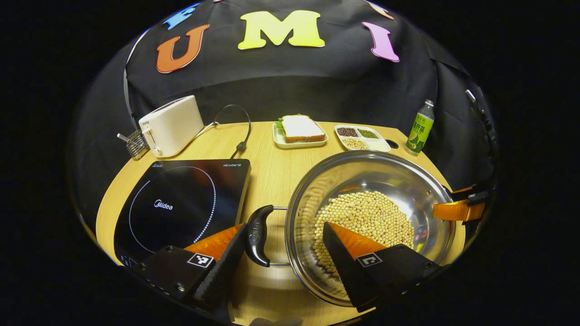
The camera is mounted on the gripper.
Give the 3D distance separating the spot at (330, 166) and the spot at (244, 196). I need it in mm.
128 mm
Give the 3D distance separating the spot at (239, 105) and the spot at (325, 75). I need it in mm.
359 mm
Give the 3D distance separating the spot at (181, 136) and the spot at (207, 103). I need it in mm.
246 mm
The spot at (244, 196) is how far from the camera? I need it in mm.
192 mm
